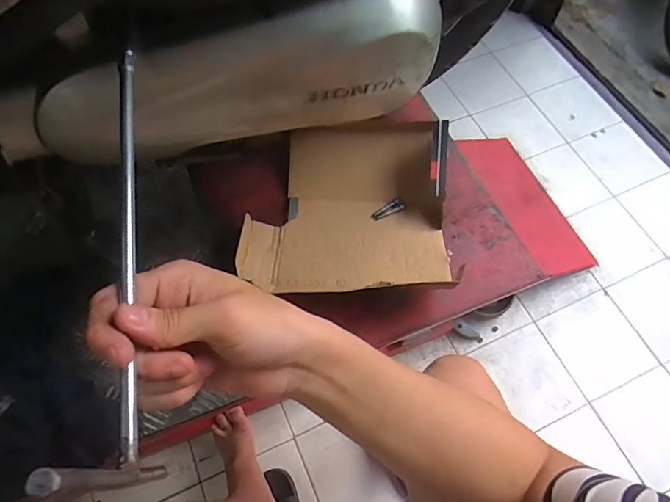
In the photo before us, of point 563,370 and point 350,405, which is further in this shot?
point 563,370

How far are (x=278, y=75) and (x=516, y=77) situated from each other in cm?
127.4

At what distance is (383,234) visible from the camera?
1.988ft

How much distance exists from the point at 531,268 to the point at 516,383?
1.586ft

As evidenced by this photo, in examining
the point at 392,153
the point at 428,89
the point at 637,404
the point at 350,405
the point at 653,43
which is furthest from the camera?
the point at 653,43

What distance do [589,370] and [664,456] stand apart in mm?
196

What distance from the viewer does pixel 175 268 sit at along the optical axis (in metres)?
0.248

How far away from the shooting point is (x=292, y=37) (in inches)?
13.47

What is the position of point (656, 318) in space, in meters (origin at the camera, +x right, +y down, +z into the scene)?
(0.726, 0.153, 1.039)

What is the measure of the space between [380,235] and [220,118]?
0.946 ft

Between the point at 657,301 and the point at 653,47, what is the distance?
36.37 inches

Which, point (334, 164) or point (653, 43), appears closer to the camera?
point (334, 164)

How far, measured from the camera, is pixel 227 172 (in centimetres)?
65.7

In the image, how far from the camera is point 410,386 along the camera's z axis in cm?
32.7

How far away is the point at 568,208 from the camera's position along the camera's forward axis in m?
1.158

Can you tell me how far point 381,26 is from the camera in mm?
356

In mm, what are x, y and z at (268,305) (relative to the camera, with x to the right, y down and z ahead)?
(-36, 30, 250)

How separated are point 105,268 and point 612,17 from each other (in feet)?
5.960

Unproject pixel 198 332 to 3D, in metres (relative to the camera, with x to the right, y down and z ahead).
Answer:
(-0.068, 0.041, 0.228)

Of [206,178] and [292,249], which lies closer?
[292,249]

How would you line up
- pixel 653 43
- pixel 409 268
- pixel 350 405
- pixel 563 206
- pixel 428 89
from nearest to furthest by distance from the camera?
pixel 350 405 → pixel 409 268 → pixel 563 206 → pixel 428 89 → pixel 653 43

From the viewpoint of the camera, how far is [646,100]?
4.814 feet

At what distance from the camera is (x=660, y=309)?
1051 millimetres
